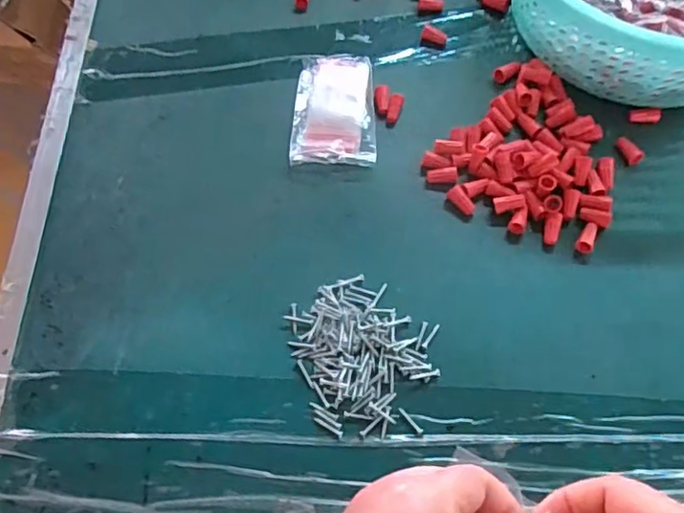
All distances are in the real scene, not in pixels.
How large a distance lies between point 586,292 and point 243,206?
0.840 feet

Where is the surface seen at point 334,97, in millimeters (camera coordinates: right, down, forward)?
(-6, -128, 480)

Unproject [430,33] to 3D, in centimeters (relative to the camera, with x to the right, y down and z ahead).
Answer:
(7.6, -19.3, 51.6)

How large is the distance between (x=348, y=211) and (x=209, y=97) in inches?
6.30

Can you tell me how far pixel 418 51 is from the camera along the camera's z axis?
0.515 m

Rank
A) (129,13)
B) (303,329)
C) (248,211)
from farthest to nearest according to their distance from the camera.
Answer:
(129,13)
(248,211)
(303,329)

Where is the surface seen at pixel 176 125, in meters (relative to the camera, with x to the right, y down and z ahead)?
(-0.135, -0.106, 0.485)

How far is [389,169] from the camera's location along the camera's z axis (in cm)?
45.9

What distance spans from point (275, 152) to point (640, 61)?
274 millimetres

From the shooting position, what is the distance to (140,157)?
1.550 feet

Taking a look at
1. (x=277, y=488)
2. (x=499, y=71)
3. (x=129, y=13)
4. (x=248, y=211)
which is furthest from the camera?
(x=129, y=13)

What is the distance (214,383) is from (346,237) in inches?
5.44

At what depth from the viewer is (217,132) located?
0.478 meters

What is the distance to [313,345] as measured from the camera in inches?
15.72

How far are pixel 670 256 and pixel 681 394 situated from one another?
3.95 inches

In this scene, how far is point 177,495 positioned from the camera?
1.207 feet

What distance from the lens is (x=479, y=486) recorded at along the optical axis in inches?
10.64

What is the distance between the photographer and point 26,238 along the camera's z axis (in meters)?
0.440

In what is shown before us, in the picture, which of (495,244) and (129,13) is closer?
(495,244)

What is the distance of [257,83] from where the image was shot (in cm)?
49.8

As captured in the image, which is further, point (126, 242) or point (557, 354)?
point (126, 242)

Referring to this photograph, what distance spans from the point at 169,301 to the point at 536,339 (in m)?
0.255

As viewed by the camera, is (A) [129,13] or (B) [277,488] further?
(A) [129,13]
